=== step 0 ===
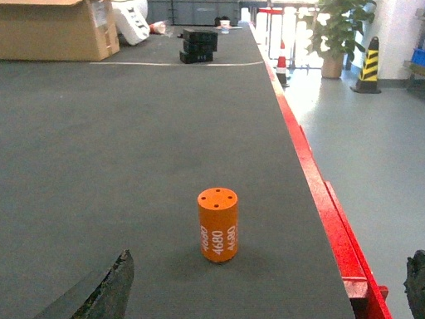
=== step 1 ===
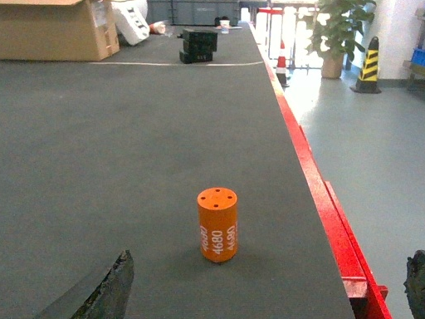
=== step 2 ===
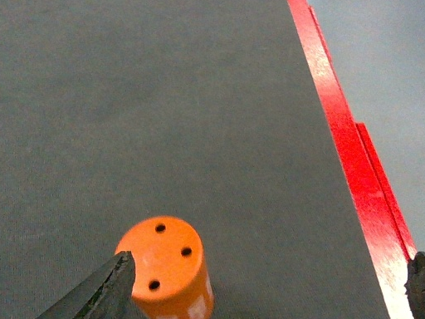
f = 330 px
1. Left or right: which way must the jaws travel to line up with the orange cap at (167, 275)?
left
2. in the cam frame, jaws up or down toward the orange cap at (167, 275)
down
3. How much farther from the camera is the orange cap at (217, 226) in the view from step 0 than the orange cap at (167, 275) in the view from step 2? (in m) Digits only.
0.201
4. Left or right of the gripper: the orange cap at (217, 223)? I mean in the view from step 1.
left
